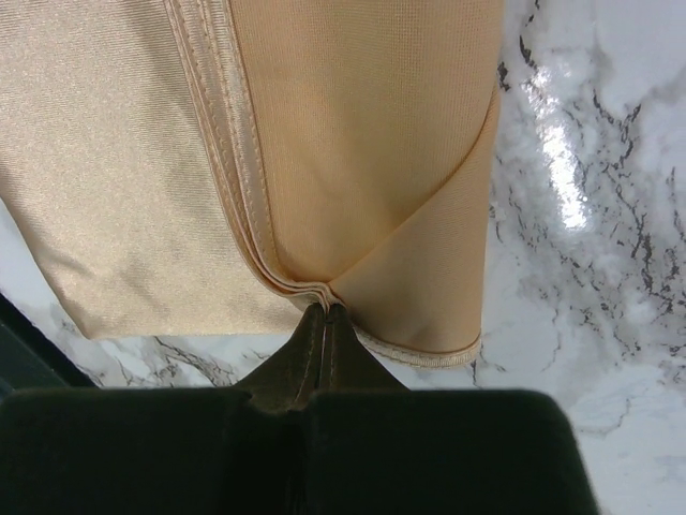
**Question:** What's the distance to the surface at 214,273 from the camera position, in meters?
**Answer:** That's 0.153 meters.

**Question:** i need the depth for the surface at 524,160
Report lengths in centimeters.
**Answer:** I'd say 11.4 centimeters.

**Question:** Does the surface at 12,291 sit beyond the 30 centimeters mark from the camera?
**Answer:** no

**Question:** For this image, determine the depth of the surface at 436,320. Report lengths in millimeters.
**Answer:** Roughly 130 millimeters from the viewpoint.

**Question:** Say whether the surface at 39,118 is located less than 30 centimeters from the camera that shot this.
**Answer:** yes

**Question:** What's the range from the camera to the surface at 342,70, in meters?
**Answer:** Roughly 0.108 meters.

